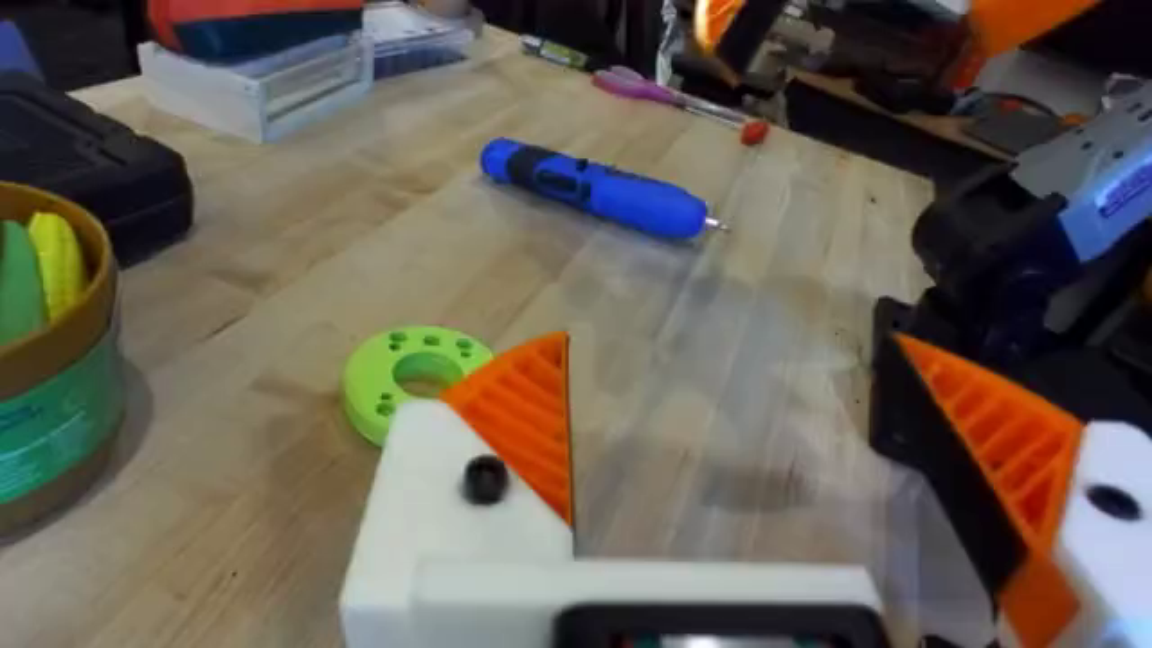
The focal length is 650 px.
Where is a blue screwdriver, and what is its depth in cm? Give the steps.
Position in the image: (594, 188)
Edge pixels: (591, 215), (608, 165)
Size in the image = √((608 - 591)² + (215 - 165)²) = 53 px
True size ≈ 4.5 cm
Depth = focal length · true size / size in the image = 650 · 4.5 / 53 = 55.2 cm
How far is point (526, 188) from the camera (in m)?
0.59
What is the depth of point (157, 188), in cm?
39.9
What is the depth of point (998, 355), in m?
0.45
